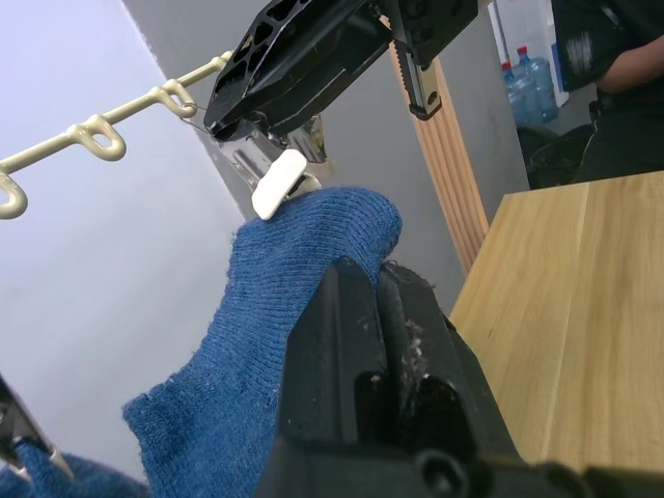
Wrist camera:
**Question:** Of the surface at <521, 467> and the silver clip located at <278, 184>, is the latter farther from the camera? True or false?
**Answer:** True.

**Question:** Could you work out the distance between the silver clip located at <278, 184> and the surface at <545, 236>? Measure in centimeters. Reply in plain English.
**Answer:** The silver clip located at <278, 184> and the surface at <545, 236> are 40.0 centimeters apart.

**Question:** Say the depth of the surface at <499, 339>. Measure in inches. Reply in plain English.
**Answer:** The surface at <499, 339> sits 15.1 inches from the camera.

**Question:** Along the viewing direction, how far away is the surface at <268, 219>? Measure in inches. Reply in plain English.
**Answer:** Relative to the camera, the surface at <268, 219> sits at a depth of 5.7 inches.

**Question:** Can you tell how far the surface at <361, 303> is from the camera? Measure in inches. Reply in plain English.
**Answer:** The distance between the lens and the surface at <361, 303> is 2.9 inches.

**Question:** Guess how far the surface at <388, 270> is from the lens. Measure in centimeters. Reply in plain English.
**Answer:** The camera is separated from the surface at <388, 270> by 9.0 centimeters.

